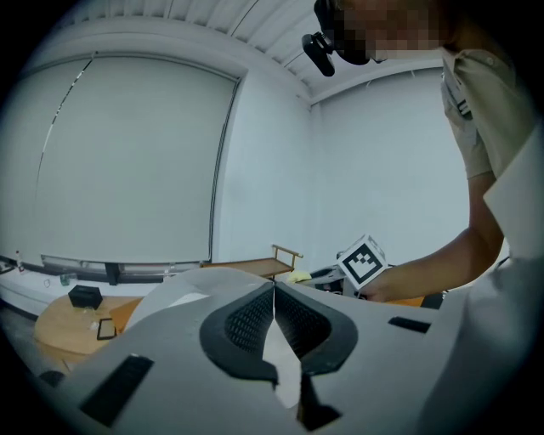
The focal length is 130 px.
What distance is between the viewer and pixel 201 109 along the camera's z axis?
891 millimetres

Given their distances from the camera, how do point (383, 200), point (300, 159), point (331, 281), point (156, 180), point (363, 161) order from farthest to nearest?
1. point (300, 159)
2. point (363, 161)
3. point (383, 200)
4. point (156, 180)
5. point (331, 281)

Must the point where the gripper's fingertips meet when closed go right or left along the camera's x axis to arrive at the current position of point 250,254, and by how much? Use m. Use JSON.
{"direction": "left", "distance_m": 0.205}

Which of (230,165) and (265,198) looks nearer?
(230,165)

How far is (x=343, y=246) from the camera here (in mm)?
1225

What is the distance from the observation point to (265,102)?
3.498ft

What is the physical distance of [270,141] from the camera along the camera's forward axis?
1.145 metres

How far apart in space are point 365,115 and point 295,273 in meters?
1.738

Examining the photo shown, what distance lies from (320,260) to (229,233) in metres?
1.073

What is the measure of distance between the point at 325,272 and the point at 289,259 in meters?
1.083

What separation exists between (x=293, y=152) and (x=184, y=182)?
1137 millimetres

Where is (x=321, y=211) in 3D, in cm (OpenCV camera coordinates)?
(57.9, -6.1, 144.3)

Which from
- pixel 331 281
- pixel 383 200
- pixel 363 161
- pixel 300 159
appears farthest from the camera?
pixel 300 159

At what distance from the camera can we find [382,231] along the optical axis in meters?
0.950

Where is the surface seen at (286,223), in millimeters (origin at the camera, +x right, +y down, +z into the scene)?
(153, 71, 1338)

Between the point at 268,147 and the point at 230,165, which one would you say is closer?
the point at 230,165

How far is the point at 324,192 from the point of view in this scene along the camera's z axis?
1425mm

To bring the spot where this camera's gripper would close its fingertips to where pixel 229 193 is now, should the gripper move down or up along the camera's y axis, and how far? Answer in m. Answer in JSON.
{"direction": "up", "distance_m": 0.240}

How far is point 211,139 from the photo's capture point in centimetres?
100.2

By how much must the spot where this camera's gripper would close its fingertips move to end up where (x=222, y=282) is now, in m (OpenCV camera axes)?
(-0.210, 0.212, 0.357)

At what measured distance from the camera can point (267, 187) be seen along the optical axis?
3.819ft

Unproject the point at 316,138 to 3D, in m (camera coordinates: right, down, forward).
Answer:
(0.577, -1.023, 1.470)

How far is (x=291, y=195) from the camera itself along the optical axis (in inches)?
53.24

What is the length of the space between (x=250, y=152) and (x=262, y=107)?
0.549m

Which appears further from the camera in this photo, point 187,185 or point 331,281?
point 187,185

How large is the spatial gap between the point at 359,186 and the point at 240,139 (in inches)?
47.17

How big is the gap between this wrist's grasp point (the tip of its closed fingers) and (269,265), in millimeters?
983
